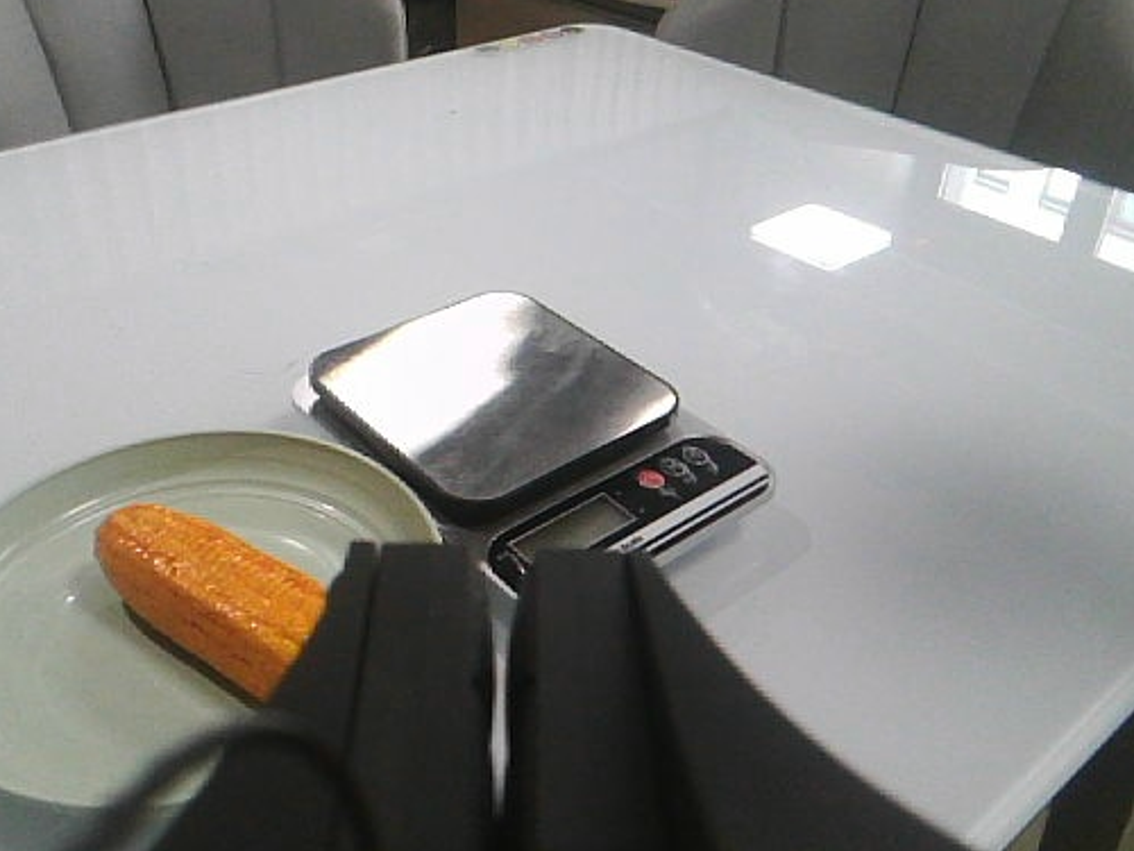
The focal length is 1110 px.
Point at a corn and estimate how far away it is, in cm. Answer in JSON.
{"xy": [218, 597], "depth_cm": 39.5}
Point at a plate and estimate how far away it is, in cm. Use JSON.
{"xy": [37, 684], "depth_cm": 40.6}
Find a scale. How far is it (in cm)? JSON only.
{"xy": [531, 434], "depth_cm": 49.3}
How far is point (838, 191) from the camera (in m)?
0.810
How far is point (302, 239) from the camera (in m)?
0.731
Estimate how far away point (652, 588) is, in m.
0.103
